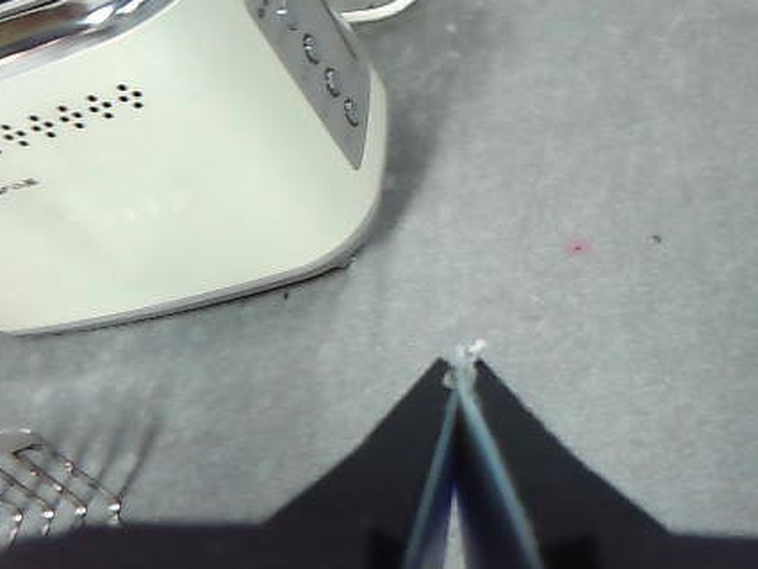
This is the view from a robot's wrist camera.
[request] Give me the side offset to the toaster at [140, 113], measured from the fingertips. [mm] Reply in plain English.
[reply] I need to move sideways to line up with the toaster at [140, 113], and the move is 129 mm to the left.
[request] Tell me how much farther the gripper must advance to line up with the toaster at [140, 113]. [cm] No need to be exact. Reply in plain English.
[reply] The forward offset of the toaster at [140, 113] from the gripper's fingertips along the tool axis is 19 cm.
